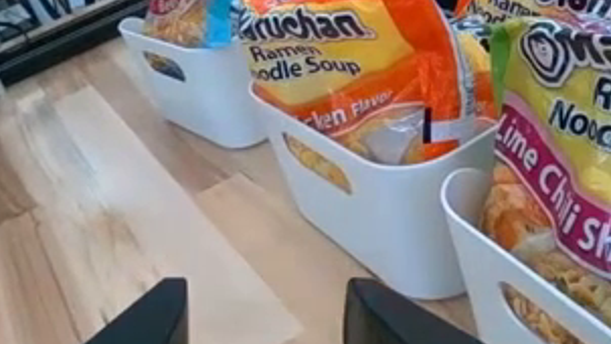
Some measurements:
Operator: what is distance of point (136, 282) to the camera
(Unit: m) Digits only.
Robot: 0.34
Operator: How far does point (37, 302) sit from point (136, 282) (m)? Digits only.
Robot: 0.06
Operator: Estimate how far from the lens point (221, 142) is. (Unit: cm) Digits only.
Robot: 44
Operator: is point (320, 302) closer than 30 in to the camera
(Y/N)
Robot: Y
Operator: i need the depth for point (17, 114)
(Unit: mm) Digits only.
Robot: 559
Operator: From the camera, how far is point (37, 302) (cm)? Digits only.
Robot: 34
